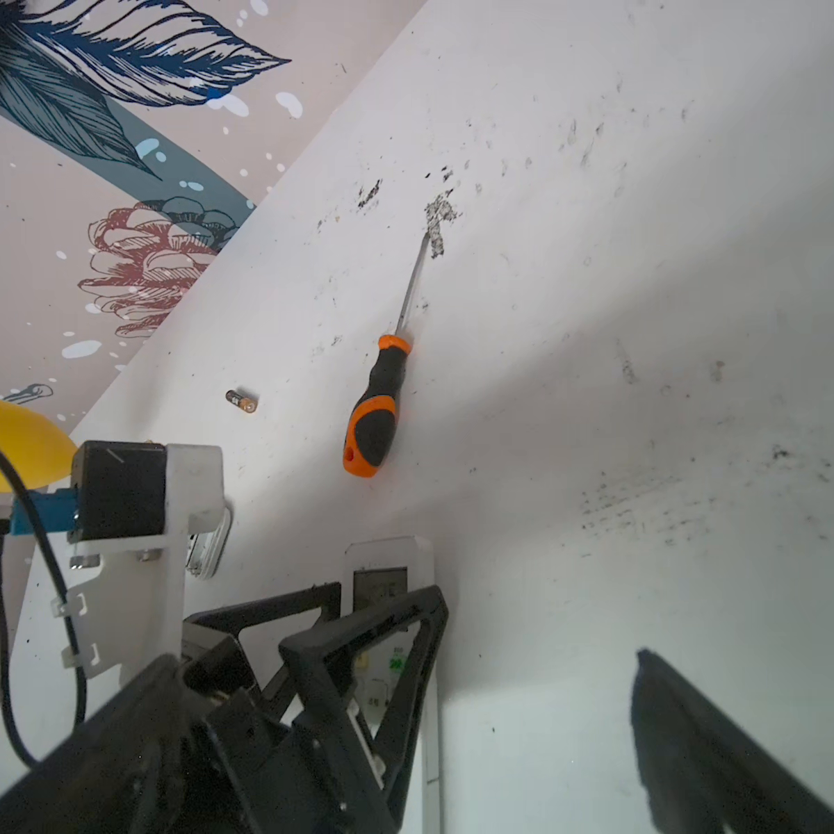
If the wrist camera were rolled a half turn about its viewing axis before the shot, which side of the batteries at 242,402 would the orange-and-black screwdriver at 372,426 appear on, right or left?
left
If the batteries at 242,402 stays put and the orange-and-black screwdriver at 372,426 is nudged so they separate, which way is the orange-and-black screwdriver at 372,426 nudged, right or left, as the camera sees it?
right
